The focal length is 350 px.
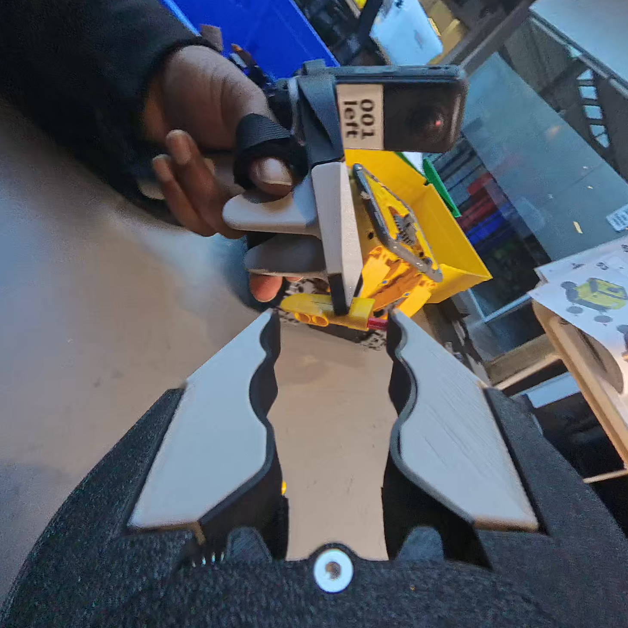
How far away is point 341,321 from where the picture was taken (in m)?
0.144

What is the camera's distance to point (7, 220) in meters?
0.195

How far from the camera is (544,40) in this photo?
469.6cm

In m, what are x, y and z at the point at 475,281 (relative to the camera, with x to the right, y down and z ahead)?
(0.273, -0.051, 0.573)

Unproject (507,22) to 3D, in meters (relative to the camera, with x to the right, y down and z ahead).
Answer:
(2.763, -4.082, 5.136)

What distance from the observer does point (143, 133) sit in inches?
8.63

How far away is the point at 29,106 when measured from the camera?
23.9 centimetres

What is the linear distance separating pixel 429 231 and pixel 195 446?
65.7 cm

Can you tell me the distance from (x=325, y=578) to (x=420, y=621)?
1.4 centimetres

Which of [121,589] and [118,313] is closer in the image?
[121,589]

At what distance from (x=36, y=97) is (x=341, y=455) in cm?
30.7

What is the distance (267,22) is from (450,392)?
0.695 m

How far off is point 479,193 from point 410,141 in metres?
5.367

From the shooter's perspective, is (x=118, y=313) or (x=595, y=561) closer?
(x=595, y=561)

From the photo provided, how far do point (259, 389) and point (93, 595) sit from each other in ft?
0.175

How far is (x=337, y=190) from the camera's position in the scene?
0.498 ft

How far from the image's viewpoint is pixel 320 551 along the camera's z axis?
5.3cm

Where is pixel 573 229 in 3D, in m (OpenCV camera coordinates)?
(2.968, -0.952, 3.866)

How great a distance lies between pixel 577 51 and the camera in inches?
168.35

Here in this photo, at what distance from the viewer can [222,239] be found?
1.016 feet
